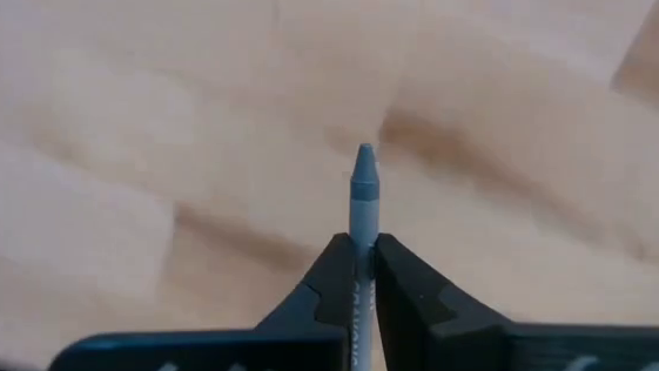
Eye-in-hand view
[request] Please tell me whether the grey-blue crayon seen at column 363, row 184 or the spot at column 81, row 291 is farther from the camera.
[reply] The spot at column 81, row 291.
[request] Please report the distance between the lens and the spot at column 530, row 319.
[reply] Approx. 142 millimetres.
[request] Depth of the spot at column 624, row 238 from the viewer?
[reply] Approx. 132 millimetres.
